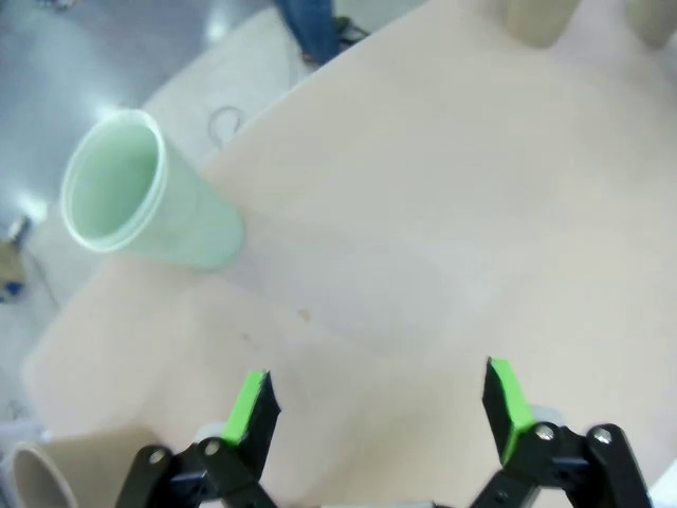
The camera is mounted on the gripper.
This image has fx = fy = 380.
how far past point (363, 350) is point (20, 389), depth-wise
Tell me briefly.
That's about 904 millimetres.
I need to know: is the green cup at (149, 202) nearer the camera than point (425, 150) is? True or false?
true
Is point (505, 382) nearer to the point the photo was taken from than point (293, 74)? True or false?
true
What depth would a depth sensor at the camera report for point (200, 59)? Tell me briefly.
Its depth is about 1484 millimetres.
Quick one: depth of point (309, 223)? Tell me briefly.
It's roughly 343 millimetres from the lens.
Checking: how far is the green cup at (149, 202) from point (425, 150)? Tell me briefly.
It's about 247 millimetres.
